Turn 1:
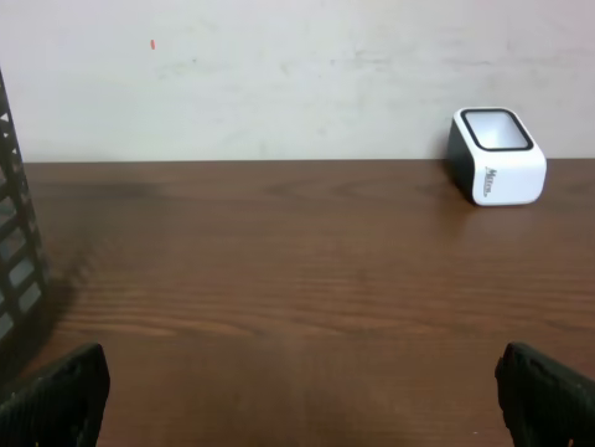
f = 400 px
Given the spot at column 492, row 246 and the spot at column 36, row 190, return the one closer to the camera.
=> The spot at column 492, row 246.
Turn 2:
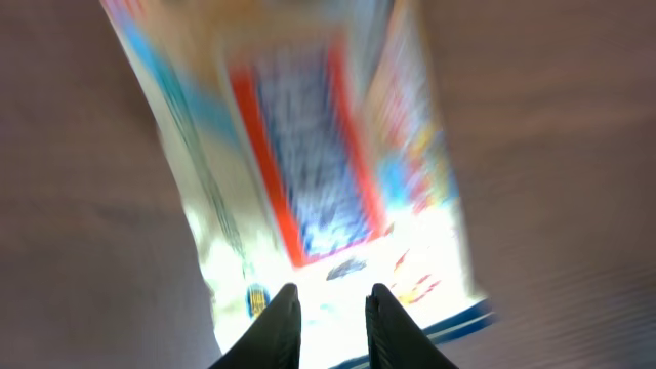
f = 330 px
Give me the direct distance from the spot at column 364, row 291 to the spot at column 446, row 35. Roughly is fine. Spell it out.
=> Fifteen centimetres.
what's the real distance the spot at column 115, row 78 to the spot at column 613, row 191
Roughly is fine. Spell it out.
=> Thirty centimetres.
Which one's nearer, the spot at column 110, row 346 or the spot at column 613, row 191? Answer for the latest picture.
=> The spot at column 110, row 346.
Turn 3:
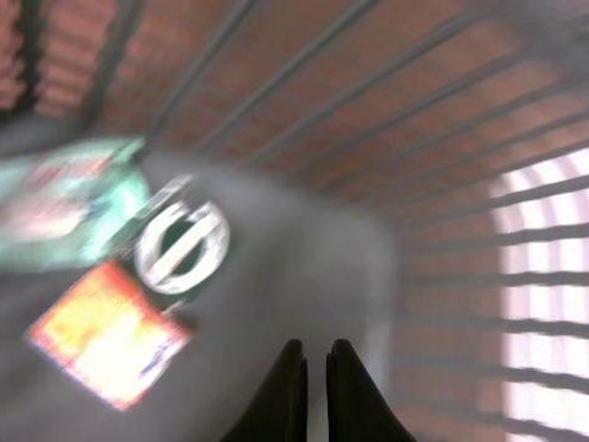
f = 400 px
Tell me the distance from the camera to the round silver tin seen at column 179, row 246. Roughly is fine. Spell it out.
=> Twenty-seven centimetres.
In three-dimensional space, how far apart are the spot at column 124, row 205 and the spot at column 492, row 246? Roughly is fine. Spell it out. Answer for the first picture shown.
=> Forty-three centimetres.
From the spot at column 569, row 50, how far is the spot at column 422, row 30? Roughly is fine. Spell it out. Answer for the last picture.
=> Seven centimetres.
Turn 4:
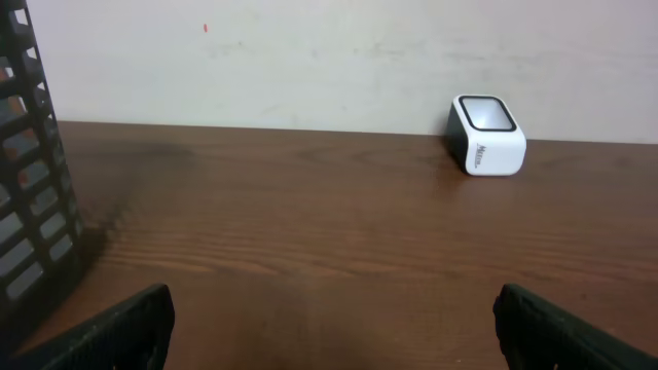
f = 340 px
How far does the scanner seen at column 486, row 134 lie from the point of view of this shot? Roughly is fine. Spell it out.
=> Forty-seven centimetres.
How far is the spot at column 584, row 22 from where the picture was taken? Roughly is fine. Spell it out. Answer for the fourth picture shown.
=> Fifty-two centimetres.
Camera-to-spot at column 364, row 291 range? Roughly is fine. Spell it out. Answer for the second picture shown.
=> Nineteen centimetres.
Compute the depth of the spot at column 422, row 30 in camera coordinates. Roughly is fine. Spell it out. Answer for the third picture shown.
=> Seventeen centimetres.
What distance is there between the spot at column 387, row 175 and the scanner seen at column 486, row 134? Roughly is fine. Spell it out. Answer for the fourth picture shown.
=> Fifteen centimetres.
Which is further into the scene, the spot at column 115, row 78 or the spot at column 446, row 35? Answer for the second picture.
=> The spot at column 446, row 35.
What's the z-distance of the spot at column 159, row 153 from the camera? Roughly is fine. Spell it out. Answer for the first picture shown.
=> Sixty-one centimetres.
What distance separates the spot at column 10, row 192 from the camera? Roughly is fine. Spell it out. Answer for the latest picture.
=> Twenty-two centimetres.
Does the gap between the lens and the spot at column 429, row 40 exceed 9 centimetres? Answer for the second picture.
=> Yes.
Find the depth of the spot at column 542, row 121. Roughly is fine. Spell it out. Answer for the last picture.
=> Sixty-one centimetres.
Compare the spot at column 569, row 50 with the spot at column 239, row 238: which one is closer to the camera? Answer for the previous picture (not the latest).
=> The spot at column 569, row 50.
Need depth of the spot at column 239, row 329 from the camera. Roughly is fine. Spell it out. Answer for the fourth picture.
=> Twenty-seven centimetres.
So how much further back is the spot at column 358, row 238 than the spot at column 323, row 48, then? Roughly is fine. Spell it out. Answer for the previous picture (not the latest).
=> Twenty-two centimetres.
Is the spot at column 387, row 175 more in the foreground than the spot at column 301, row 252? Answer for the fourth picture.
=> No.
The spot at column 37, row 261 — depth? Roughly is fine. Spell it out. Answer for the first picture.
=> Twenty-nine centimetres.
